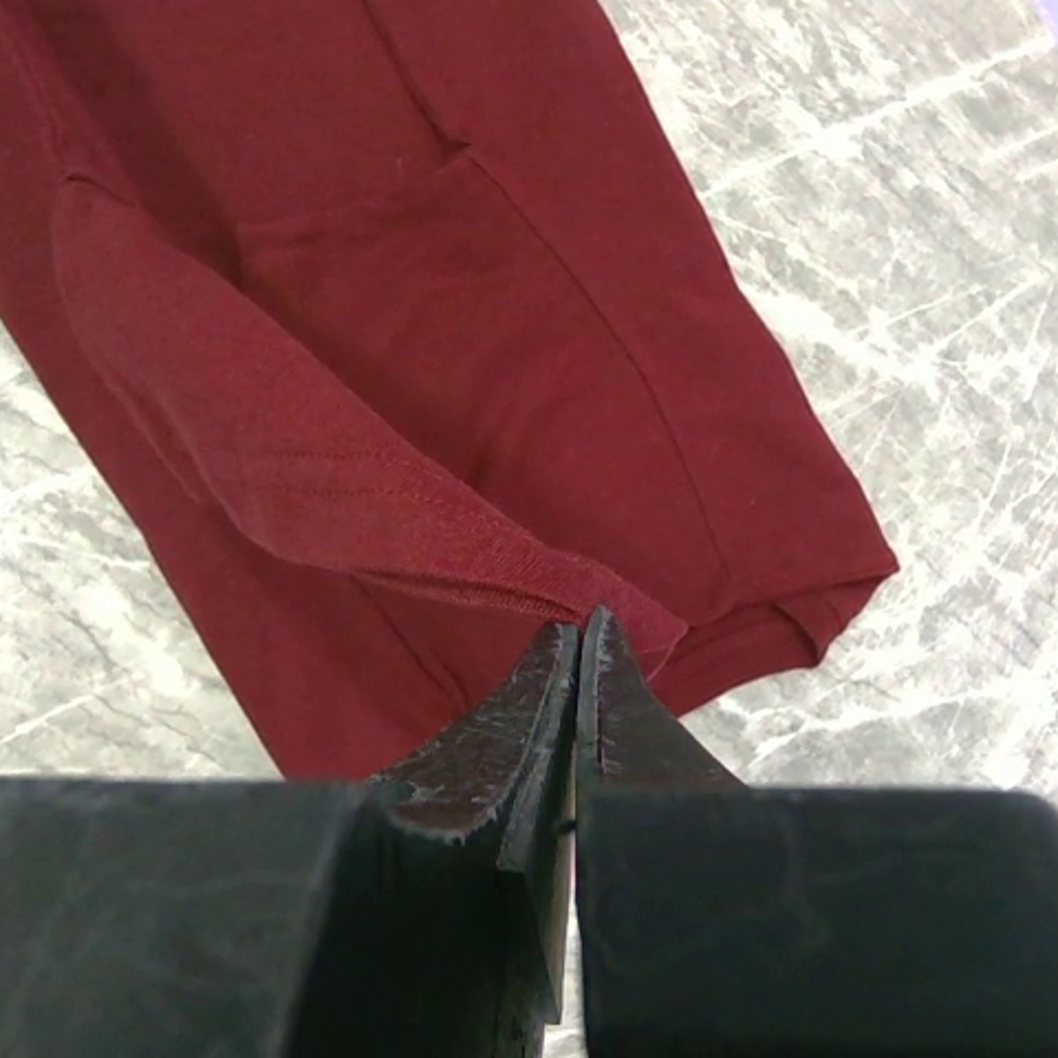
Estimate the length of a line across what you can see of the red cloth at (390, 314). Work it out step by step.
Actual size ≈ 26.1 cm
Opposite edges: (103, 470), (675, 161)
Size in pixels = sqrt((675 - 103)^2 + (470 - 161)^2) = 650 px
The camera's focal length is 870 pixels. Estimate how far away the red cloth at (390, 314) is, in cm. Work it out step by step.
Depth = focal length * actual size / size in pixels = 870 * 26.1 / 650 = 34.9 cm
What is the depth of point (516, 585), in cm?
17.5
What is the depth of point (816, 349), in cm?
41.2
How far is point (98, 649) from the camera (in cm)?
30.9
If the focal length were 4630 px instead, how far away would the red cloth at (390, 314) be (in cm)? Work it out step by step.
Depth = focal length * actual size / size in pixels = 4630 * 26.1 / 650 = 185.9 cm
